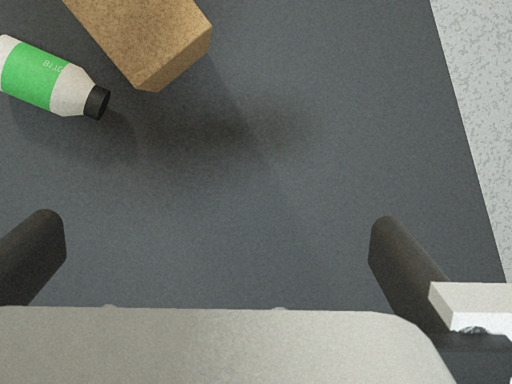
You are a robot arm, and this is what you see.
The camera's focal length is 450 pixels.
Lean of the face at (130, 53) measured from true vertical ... 90°
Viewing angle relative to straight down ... 14°
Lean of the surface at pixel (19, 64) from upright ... 74°
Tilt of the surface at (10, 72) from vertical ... 83°
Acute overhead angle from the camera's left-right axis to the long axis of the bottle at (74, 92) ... 24°
